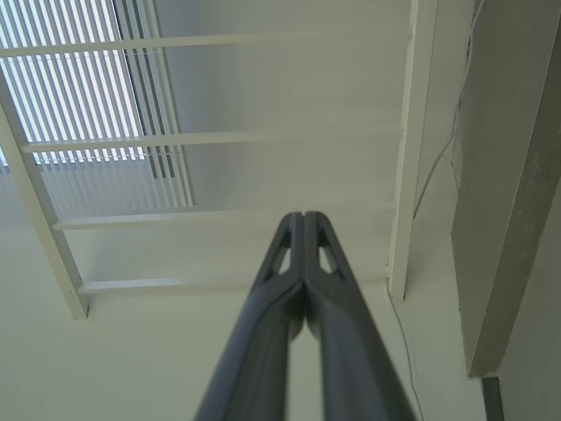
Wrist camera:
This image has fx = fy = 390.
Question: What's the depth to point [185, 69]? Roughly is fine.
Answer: 95 cm.

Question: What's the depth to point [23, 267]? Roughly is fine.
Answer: 109 cm.

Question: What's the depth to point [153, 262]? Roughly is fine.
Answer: 107 cm.

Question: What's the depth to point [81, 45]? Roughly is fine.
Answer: 74 cm.

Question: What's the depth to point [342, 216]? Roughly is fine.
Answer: 107 cm.

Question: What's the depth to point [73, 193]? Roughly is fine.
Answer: 111 cm.

